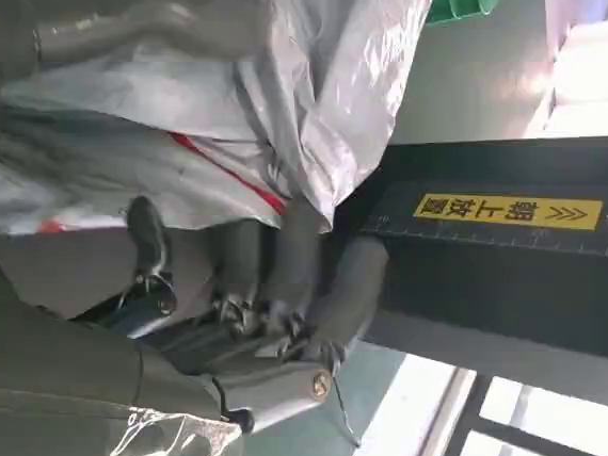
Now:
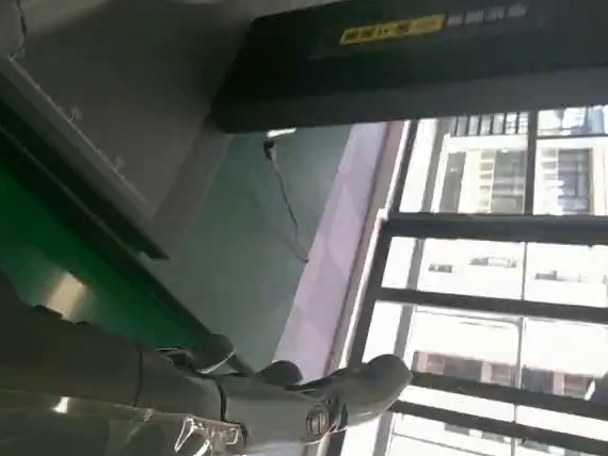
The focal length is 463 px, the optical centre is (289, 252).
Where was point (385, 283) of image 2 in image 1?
[483, 414]
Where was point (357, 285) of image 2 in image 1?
[449, 409]
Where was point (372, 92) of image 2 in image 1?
[450, 326]
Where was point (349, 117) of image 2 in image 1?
[408, 345]
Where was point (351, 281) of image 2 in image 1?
[442, 403]
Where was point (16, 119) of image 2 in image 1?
out of view
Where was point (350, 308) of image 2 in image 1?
[436, 435]
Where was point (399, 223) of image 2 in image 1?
hidden
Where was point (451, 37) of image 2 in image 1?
out of view
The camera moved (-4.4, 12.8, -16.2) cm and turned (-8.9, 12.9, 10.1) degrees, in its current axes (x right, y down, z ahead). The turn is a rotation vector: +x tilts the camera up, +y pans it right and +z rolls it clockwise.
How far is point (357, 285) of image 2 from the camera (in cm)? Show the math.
Match in image 1: (449, 409)
Lens distortion: small
Without the rotation = (449, 409) rotated by (8.9, -12.9, -10.1) degrees = (352, 308)
Disparity in y = 308 - 285 = 23 px
Pixels from centre = 308 - 252 = 56 px
Depth = (focal length * move down - pixels from centre * move ahead) / disparity = (463 * 12.8 - 56 * (-16.2)) / 23 = (5926.4 - (-907.2)) / 23 = 6833.6 / 23 = 297.1 cm
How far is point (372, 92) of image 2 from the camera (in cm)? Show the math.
Match in image 1: (450, 326)
Lens distortion: small
Without the rotation = (450, 326) rotated by (8.9, -12.9, -10.1) degrees = (343, 233)
Disparity in y = 233 - 92 = 141 px
Pixels from centre = 233 - 252 = -19 px
Depth = (focal length * move down - pixels from centre * move ahead) / disparity = (463 * 12.8 - (-19) * (-16.2)) / 141 = (5926.4 - 307.8) / 141 = 5618.6 / 141 = 39.8 cm
